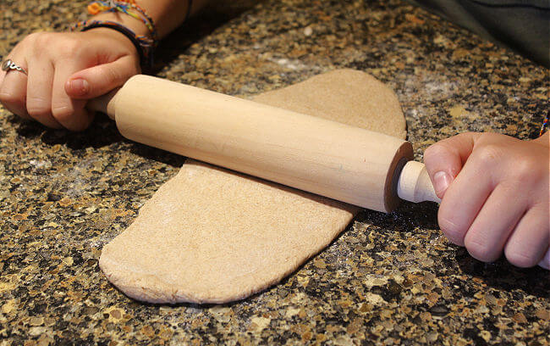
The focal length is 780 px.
In the real world, how wide is the wooden rolling pin (mm)? Return JSON. -> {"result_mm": 60}
Let me know the depth of the wooden rolling pin. I need it in mm. Return JSON. -> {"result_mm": 649}
Tell me how far into the scene the flattened oval dough at (244, 212) sits, measured from the camera. I need it in mm. Return JSON. -> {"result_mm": 645}
